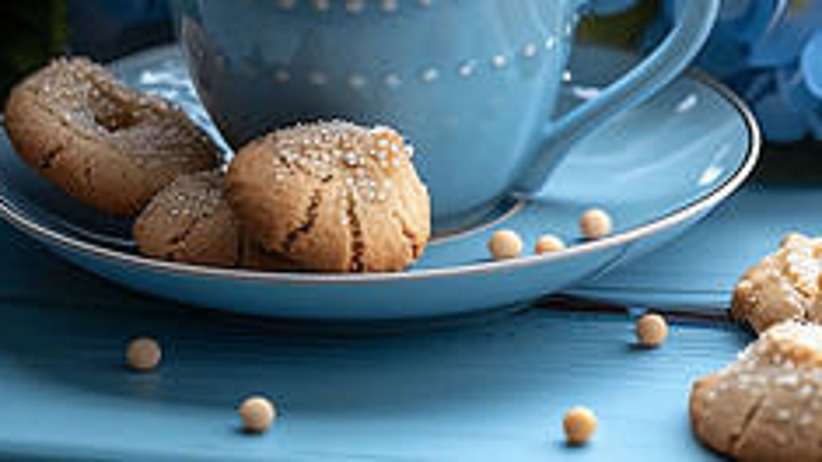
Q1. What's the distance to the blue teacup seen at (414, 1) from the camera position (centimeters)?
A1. 62.8

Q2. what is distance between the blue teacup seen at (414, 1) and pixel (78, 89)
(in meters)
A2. 0.079

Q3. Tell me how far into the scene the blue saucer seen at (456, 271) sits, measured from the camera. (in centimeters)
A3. 61.3

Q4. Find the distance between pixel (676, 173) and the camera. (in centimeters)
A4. 67.6

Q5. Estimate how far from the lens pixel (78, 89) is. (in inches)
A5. 26.0

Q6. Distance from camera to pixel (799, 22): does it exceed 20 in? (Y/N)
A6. Y

